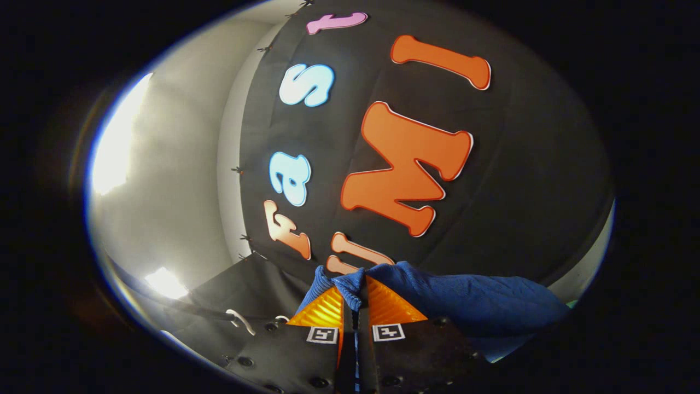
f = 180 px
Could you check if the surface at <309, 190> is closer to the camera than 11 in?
No.

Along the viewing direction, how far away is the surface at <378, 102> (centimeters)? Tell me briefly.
The surface at <378, 102> is at a depth of 42.0 cm.

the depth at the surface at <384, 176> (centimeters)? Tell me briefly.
Relative to the camera, the surface at <384, 176> sits at a depth of 49.0 cm.

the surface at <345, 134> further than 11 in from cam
Yes.

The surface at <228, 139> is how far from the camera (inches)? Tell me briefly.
Along the camera's viewing axis, the surface at <228, 139> is 35.8 in out.

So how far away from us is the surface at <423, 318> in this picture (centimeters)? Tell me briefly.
The range from the camera to the surface at <423, 318> is 6.9 cm.

